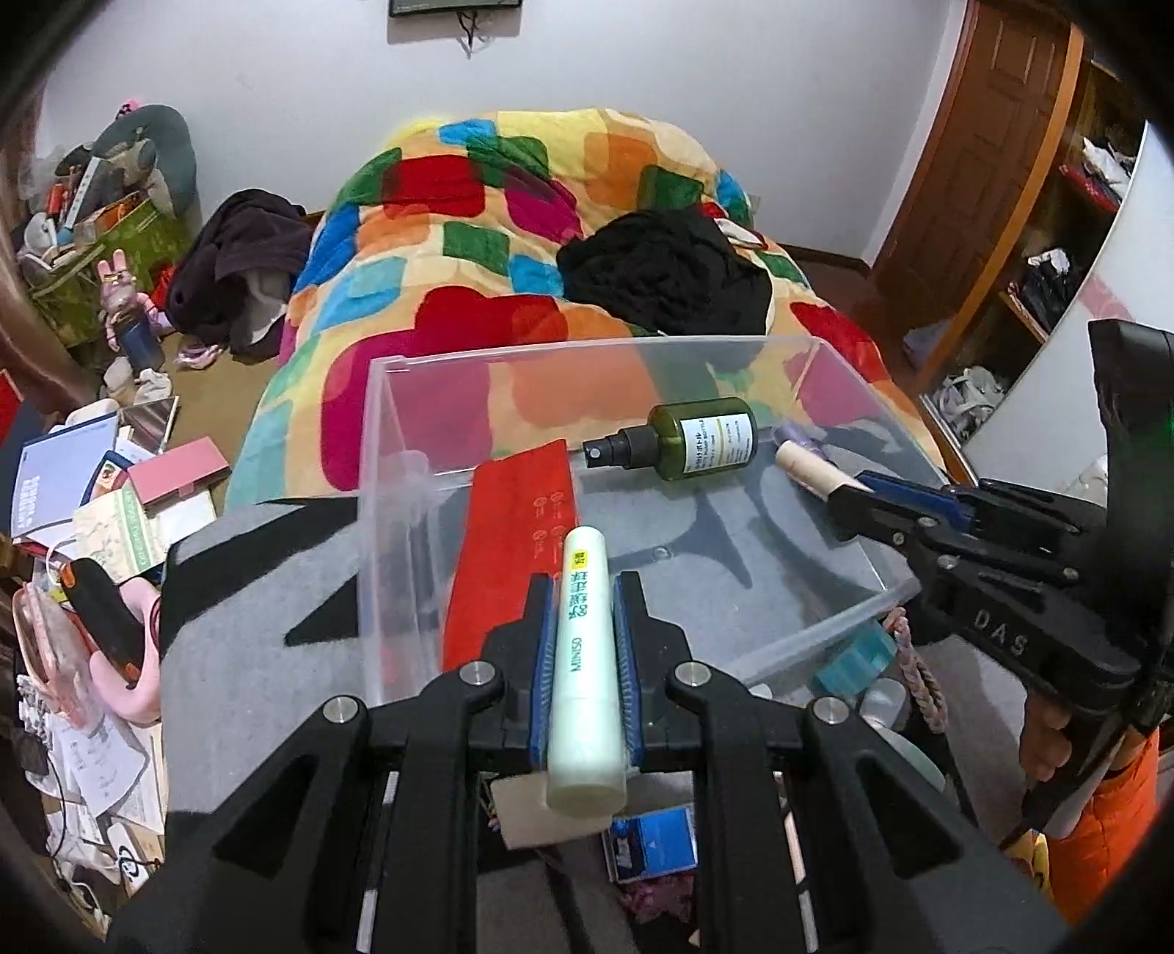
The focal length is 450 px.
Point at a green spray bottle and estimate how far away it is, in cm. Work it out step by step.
Location: (690, 439)
Edge pixels: (665, 405), (674, 479)
Size in pixels = sqrt((674 - 665)^2 + (479 - 405)^2) = 75 px
Physical size ≈ 3.9 cm
Depth = focal length * physical size / size in pixels = 450 * 3.9 / 75 = 23.4 cm
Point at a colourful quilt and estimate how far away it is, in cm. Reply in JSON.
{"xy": [438, 243], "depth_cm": 52.2}
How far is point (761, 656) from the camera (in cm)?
11.6
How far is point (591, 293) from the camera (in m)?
0.548
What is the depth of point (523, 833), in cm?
10.7
